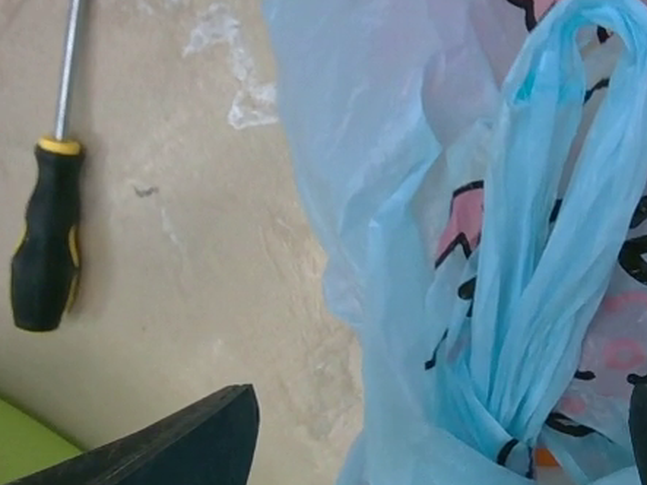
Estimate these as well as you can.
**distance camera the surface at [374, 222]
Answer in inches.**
6.8 inches

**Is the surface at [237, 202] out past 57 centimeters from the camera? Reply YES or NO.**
NO

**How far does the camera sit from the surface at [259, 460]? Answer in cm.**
36.3 centimeters

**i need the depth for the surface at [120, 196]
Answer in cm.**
35.2 centimeters

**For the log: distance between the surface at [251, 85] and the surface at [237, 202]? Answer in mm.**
56 millimeters

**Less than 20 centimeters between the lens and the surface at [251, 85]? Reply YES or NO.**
NO

